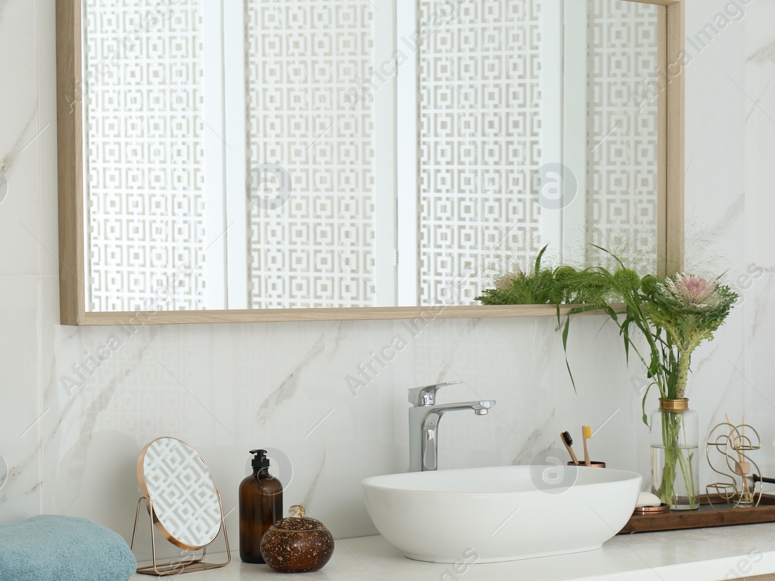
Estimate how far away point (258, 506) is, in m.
1.854
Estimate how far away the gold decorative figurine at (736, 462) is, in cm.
239.3
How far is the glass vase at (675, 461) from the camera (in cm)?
217.8
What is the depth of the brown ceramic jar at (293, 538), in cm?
173.4
